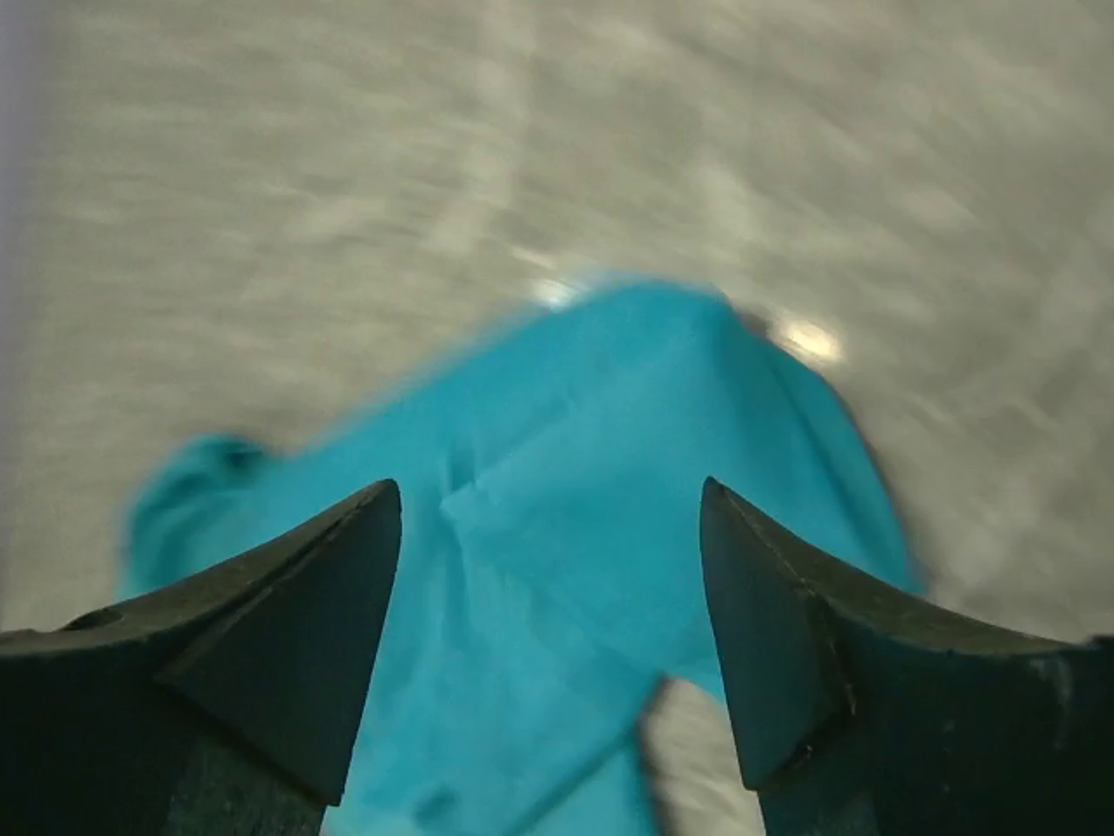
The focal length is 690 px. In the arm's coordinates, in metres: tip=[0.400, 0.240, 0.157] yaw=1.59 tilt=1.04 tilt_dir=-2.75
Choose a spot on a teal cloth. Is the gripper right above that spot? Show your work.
Teal cloth: at (550, 457)
Where the gripper would land: (747, 479)
Gap right in the picture ≈ -0.071 m
Gap up in the picture ≈ 0.008 m
Picture right, in the arm's axes = (cos(yaw), sin(yaw)) = (cos(1.59), sin(1.59)) = (-0.019, 1.000)
Picture up, in the arm's axes = (-sin(yaw), cos(yaw)) = (-1.000, -0.019)
Move = gap right × picture right + gap up × picture up = -0.071 × (-0.019, 1.000) + 0.008 × (-1.000, -0.019) = (-0.007, -0.071) m
New position = tip + move = (0.400, 0.240) + (-0.007, -0.071) = (0.393, 0.169) m
Distance to move = √((-0.007)² + (-0.071)²) = 0.071 m
Lined up (within 0.02 m)? 0.071 ≥ 0.02, so no
